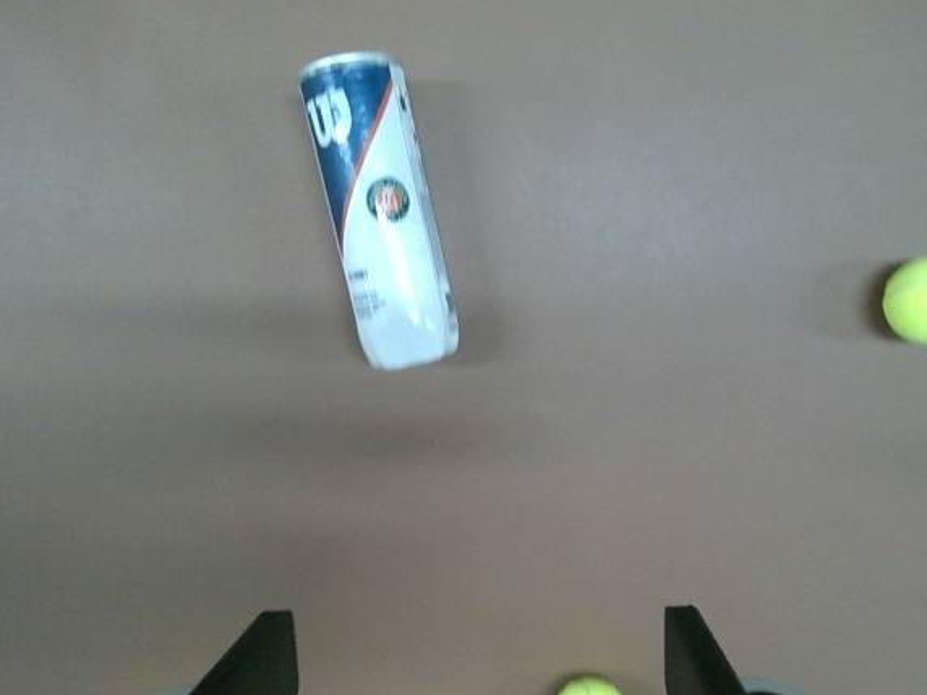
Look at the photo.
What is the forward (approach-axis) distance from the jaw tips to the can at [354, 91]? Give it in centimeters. 27.2 centimeters
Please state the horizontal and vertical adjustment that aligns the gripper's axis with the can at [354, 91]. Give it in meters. Left: 0.097 meters, then up: 0.225 meters
